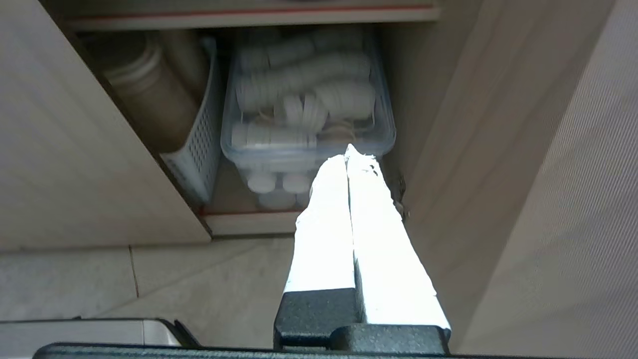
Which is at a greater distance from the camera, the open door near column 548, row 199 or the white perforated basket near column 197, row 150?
white perforated basket
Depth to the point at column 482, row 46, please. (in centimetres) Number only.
31.7
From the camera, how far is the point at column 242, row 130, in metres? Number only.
0.577
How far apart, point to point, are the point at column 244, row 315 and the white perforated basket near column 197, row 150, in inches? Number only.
14.4
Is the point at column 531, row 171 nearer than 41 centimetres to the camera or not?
Yes
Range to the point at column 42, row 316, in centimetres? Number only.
69.1
